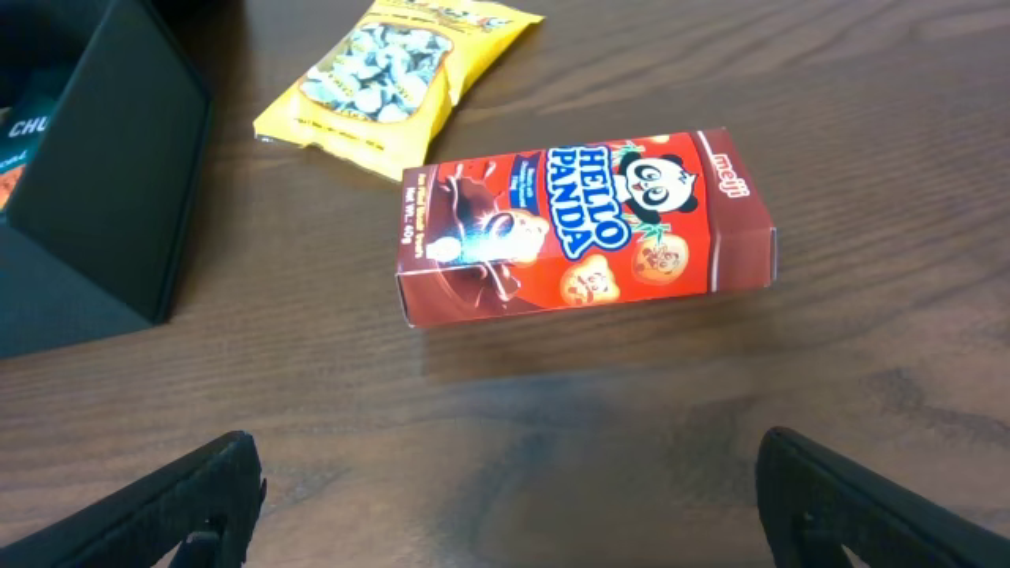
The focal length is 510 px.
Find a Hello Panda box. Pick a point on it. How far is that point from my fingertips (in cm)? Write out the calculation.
Where the fingertips would meet: at (499, 470), depth ≈ 9.5 cm
Hello Panda box: at (616, 221), depth ≈ 19.1 cm
Forward = object depth - fingertip depth = 19.1 - 9.5 = 9.6 cm
Right of the fingertips ≈ 4.3 cm
Down from the fingertips ≈ -5.7 cm
Total distance = sqrt(forward^2 + right^2 + down^2) = sqrt(9.6^2 + 4.3^2 + (-5.7)^2) = 12.0 cm
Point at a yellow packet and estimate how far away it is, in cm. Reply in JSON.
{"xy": [366, 108], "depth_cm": 27.9}
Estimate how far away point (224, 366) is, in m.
0.227
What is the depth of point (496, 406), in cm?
20.2
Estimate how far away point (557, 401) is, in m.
0.200
